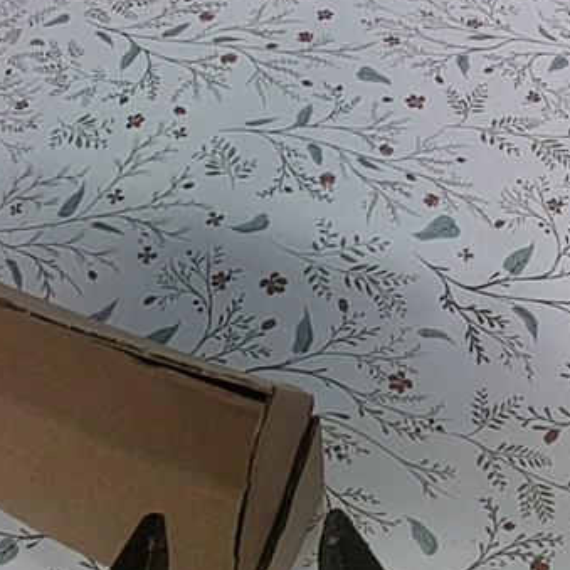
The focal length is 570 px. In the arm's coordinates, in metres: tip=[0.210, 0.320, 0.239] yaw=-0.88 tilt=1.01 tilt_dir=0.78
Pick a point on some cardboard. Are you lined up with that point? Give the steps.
Cardboard: at (73, 421)
Where the gripper would land if lowered vertically: (269, 546)
Gap right in the picture ~ -0.056 m
Gap up in the picture ~ 0.037 m
Picture right, in the arm's axes = (cos(yaw), sin(yaw)) = (cos(-0.88), sin(-0.88)) = (0.637, -0.771)
Picture up, in the arm's axes = (-sin(yaw), cos(yaw)) = (0.771, 0.637)
Move = gap right * picture right + gap up * picture up = -0.056 * (0.637, -0.771) + 0.037 * (0.771, 0.637) = (-0.007, 0.067) m
Goal = tip + move = (0.210, 0.320) + (-0.007, 0.067) = (0.203, 0.387) m
Distance to move = sqrt((-0.007)**2 + 0.067**2) = 0.067 m
Lined up (within 0.02 m)? 0.067 >= 0.02, so no
